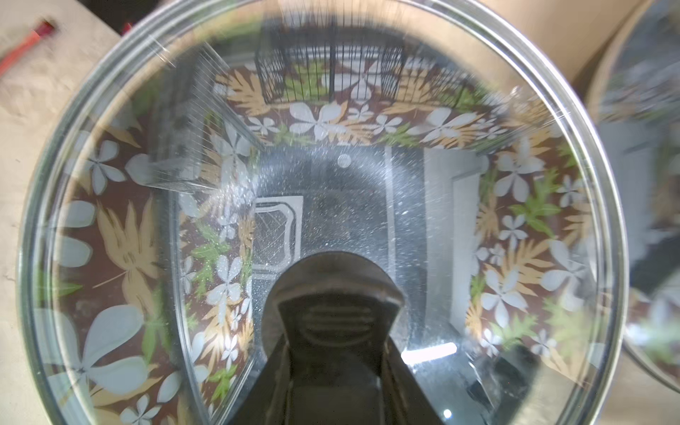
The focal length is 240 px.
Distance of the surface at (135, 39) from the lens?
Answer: 101 mm
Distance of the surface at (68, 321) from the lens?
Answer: 118 mm
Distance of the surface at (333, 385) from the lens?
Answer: 73 mm
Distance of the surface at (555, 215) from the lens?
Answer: 145 mm
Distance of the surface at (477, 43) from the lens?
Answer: 111 mm
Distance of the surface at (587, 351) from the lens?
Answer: 125 mm
